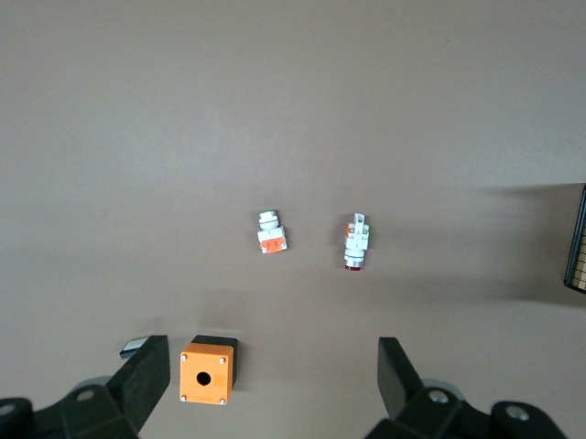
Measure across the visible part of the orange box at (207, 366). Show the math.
True size ≈ 9.5 cm
Edges: (205, 402), (209, 337)
Size in the image = √((209 - 205)² + (402 - 337)²) = 65 px
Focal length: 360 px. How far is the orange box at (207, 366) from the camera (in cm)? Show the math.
Depth = focal length · true size / size in the image = 360 · 9.5 / 65 = 52.6 cm
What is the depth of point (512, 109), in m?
0.514
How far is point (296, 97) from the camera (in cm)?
53.0
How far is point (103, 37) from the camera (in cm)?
53.6
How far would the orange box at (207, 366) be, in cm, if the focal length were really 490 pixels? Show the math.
Depth = focal length · true size / size in the image = 490 · 9.5 / 65 = 71.6 cm
